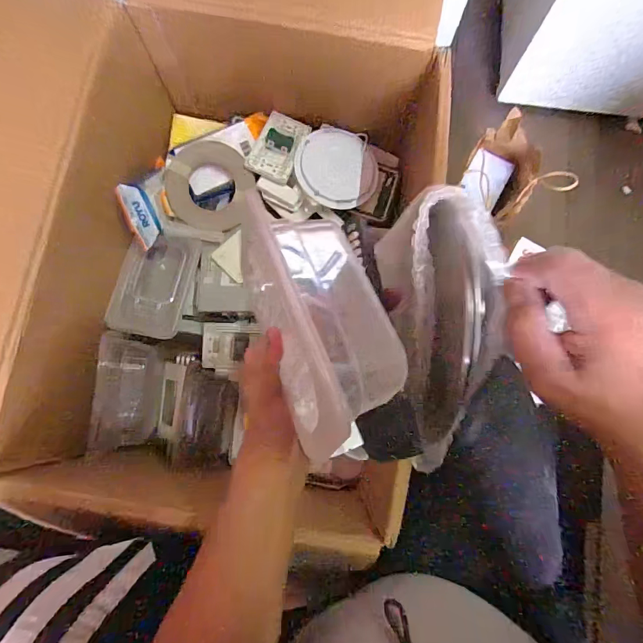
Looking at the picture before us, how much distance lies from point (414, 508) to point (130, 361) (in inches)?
16.93

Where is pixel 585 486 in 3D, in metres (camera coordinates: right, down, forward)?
(0.205, 0.128, 0.312)

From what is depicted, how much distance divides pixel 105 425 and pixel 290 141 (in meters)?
0.49

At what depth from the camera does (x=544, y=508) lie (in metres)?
0.33

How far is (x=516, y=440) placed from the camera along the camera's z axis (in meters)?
0.36

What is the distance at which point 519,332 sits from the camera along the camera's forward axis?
9.63 inches

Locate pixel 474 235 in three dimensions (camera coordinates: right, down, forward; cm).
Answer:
(9.6, -5.4, 25.3)

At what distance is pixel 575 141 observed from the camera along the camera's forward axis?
38.82 inches

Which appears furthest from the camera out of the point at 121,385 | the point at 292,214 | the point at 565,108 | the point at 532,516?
the point at 565,108

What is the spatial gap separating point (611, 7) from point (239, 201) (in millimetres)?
1012

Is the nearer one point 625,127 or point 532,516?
point 532,516

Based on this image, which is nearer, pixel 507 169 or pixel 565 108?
pixel 507 169

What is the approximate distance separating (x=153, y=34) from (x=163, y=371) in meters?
0.48

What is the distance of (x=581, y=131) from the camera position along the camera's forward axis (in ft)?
3.21

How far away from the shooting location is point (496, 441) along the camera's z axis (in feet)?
1.21

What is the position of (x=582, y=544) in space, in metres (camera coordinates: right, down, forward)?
(0.199, 0.170, 0.306)

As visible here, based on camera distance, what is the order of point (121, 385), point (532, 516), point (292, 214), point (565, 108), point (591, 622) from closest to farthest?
point (591, 622) → point (532, 516) → point (121, 385) → point (292, 214) → point (565, 108)

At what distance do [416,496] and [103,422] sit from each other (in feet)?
1.35

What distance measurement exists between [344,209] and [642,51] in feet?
2.68

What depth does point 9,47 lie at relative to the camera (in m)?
0.49

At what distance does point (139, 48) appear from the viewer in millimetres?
548

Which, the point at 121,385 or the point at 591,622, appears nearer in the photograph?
the point at 591,622

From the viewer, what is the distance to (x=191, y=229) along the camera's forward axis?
62.5 cm
